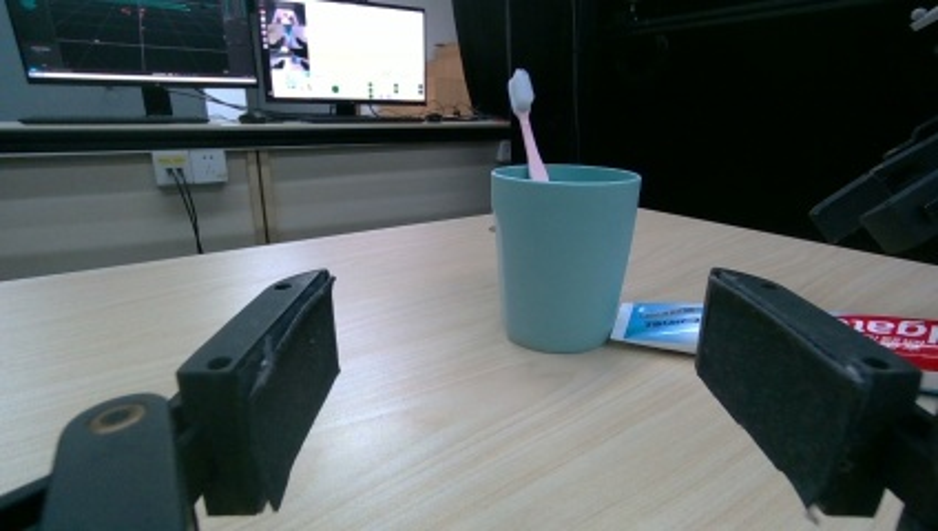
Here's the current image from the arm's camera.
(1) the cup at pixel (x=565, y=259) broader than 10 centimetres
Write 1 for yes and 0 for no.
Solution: 0
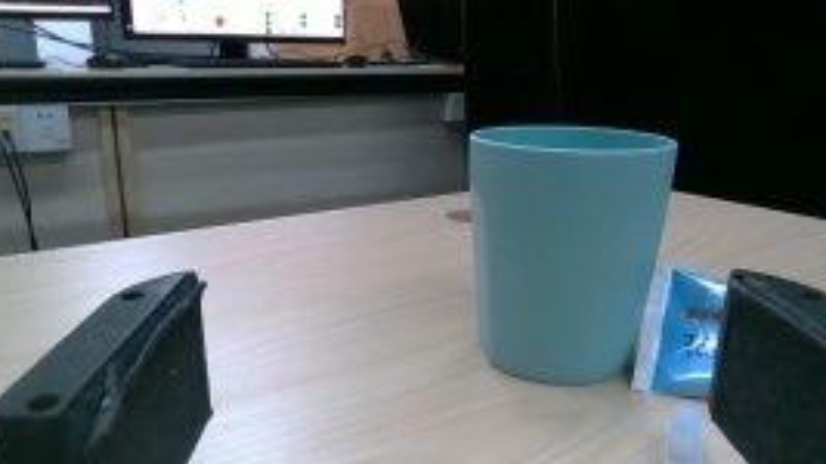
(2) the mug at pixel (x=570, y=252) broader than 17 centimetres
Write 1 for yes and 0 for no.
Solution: 0
